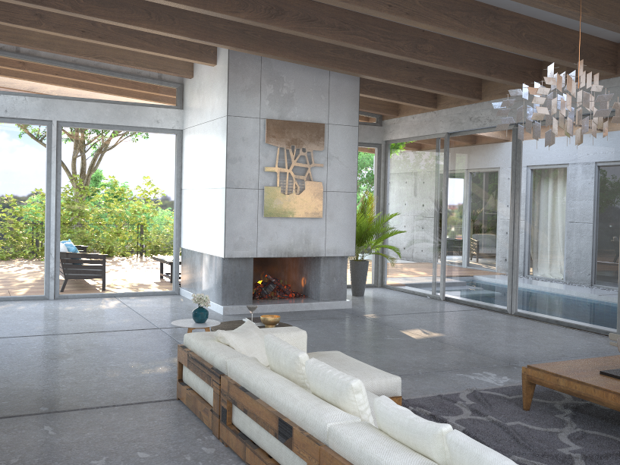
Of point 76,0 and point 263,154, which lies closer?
point 76,0

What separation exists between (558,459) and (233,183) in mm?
5896

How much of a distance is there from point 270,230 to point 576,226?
4.02m

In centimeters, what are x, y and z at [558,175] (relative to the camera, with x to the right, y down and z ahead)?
(330, -76, 903)

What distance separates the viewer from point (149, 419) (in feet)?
15.3

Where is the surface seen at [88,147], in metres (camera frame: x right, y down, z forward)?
(-3.40, -1.30, 10.22)

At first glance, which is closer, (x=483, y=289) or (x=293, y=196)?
(x=293, y=196)

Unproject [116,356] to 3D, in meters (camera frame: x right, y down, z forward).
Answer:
(-1.88, 1.20, 6.51)

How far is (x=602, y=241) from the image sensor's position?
8.40 meters

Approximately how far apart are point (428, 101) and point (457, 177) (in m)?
1.34

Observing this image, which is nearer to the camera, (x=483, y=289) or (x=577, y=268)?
(x=577, y=268)

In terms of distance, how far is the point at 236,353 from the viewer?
14.6ft

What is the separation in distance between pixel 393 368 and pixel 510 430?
1.84 metres

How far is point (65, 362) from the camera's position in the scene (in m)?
6.18

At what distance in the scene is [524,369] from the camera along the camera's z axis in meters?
5.10

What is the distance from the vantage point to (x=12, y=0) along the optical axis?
23.5ft

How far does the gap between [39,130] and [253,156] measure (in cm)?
338

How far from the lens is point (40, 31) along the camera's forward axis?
837 cm

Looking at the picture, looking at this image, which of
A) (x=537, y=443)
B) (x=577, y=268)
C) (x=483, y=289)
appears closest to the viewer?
(x=537, y=443)

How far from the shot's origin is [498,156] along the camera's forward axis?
10.0m

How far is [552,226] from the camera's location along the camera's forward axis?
359 inches

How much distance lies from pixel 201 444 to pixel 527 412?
8.03ft

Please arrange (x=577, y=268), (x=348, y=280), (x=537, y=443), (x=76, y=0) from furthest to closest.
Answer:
(x=348, y=280)
(x=577, y=268)
(x=76, y=0)
(x=537, y=443)
